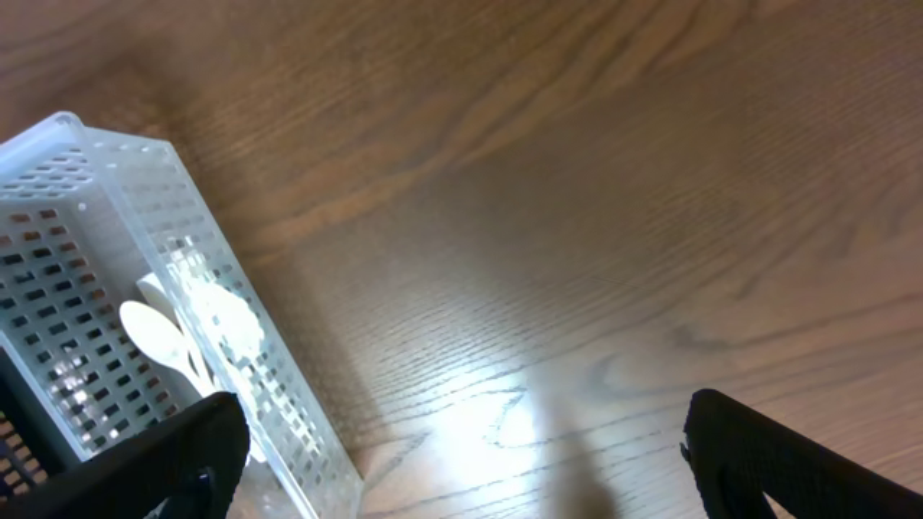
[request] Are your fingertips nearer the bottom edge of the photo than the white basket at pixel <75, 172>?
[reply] yes
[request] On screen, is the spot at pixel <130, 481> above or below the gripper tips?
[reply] below
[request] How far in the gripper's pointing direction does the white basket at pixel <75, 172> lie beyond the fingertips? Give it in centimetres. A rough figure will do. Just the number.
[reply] 25
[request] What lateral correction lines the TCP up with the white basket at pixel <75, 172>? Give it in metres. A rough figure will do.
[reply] left by 0.27
